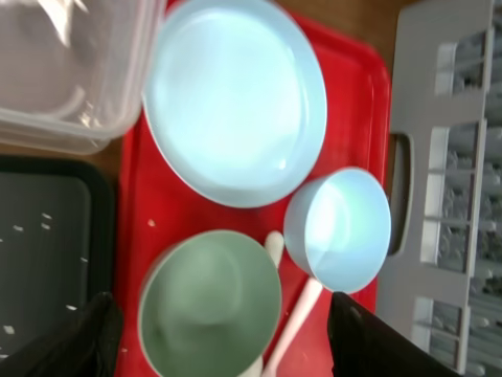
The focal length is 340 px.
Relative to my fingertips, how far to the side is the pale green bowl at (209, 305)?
1.4cm left.
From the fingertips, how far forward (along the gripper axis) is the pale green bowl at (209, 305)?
I'd say 15.4cm.
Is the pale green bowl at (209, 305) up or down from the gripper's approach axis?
Shift down.
